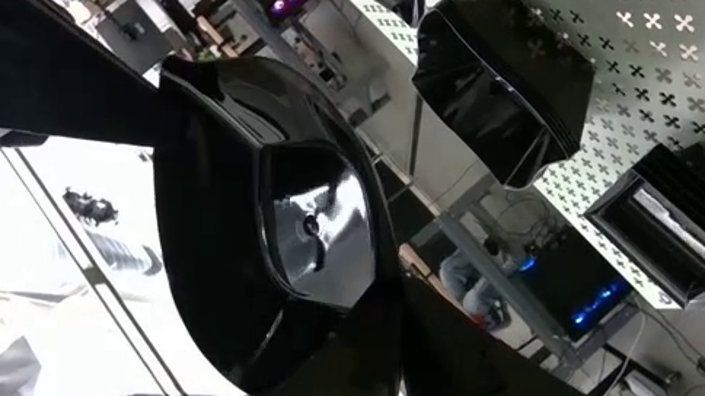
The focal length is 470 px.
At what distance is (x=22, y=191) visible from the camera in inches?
115.87

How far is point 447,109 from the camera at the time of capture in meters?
0.267

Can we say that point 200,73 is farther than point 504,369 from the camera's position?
Yes

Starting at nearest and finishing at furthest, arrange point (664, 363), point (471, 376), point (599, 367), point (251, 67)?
point (471, 376)
point (251, 67)
point (664, 363)
point (599, 367)

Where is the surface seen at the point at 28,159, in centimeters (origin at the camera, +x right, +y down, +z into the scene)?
(-209.0, -24.8, 307.7)

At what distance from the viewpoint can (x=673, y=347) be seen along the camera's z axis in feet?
8.829

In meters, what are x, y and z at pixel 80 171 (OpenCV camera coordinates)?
(-1.914, -0.188, 3.359)

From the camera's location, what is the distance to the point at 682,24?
156 mm

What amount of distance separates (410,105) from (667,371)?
2.573m

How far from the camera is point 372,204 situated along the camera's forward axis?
0.112 meters

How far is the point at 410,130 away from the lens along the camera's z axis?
412.5cm

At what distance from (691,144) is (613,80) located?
4.0 centimetres

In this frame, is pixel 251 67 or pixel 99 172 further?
pixel 99 172

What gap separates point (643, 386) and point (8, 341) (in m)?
3.855

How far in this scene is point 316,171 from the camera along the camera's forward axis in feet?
0.415

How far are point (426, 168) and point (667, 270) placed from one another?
419.6cm

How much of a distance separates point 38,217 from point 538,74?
3.378 meters

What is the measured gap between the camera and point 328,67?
362.8cm

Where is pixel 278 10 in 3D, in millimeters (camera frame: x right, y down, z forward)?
(-522, -1331, 3427)

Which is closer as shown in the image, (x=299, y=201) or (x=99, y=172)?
(x=299, y=201)

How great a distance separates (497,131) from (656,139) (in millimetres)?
78

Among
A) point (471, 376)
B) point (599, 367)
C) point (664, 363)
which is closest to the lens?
point (471, 376)

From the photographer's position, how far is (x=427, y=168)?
14.192ft
